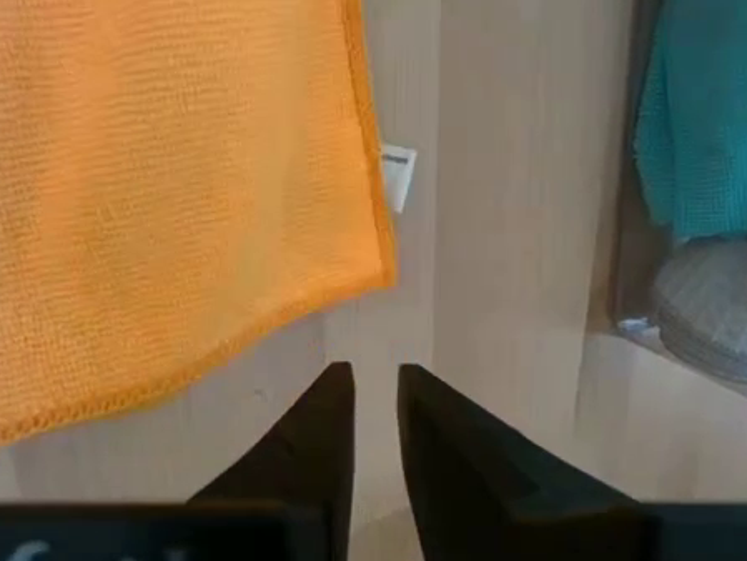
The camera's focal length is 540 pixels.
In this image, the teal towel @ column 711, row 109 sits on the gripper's right.
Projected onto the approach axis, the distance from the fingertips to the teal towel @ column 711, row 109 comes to 12 cm.
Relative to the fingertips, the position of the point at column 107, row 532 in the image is lower.
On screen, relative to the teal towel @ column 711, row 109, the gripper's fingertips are lower.
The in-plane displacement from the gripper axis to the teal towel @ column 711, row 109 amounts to 13 cm right and 5 cm up.
